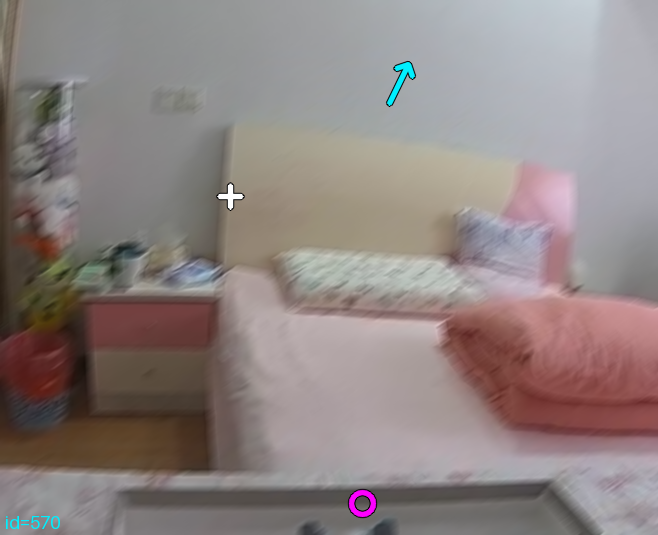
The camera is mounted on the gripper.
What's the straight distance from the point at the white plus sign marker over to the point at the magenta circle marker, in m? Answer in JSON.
{"estimate_m": 1.87}
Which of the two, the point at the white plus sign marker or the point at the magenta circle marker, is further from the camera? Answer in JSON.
{"estimate": "point at the white plus sign marker"}
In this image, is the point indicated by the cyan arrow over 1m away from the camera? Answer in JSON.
{"estimate": true}
